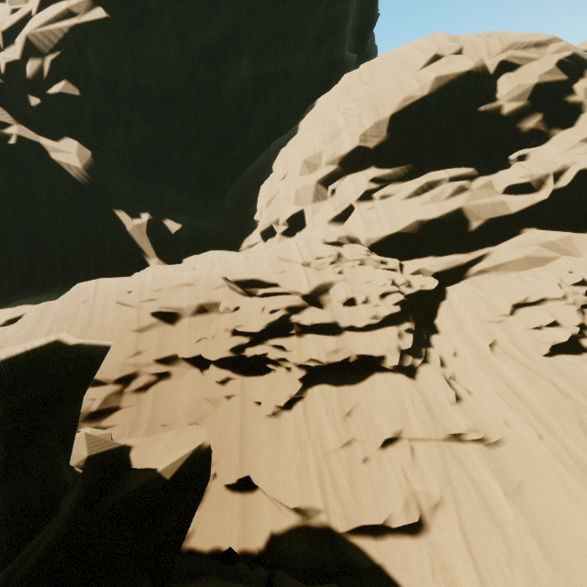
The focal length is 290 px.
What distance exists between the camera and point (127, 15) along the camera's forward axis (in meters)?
19.2

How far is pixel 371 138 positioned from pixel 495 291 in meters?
8.64

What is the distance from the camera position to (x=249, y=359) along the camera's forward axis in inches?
403

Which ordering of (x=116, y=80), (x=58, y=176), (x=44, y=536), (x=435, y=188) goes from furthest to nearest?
(x=116, y=80) → (x=58, y=176) → (x=435, y=188) → (x=44, y=536)

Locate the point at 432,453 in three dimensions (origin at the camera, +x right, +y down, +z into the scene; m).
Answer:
(3.72, 4.28, 7.85)

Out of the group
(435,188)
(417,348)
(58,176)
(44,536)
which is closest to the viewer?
(44,536)

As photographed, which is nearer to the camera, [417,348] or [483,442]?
[483,442]

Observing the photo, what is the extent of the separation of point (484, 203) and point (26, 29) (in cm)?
2896

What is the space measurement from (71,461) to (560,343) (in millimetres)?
13502

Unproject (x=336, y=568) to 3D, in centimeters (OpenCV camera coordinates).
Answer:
(95, 612, 654)

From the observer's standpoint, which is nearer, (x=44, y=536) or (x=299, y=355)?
(x=44, y=536)

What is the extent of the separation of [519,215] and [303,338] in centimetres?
1197

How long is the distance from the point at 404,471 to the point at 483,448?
2208 mm

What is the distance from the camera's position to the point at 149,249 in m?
18.8

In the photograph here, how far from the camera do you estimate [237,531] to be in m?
7.55

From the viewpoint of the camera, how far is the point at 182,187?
2344 cm

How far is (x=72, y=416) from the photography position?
2.25 meters

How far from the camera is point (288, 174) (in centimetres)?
1666

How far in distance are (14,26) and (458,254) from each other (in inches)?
1183

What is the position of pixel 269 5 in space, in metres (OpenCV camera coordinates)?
(-1.84, -21.78, 22.23)

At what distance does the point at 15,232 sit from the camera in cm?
1897

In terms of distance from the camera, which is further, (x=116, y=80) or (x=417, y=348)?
(x=116, y=80)

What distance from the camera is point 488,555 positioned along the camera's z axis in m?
6.45
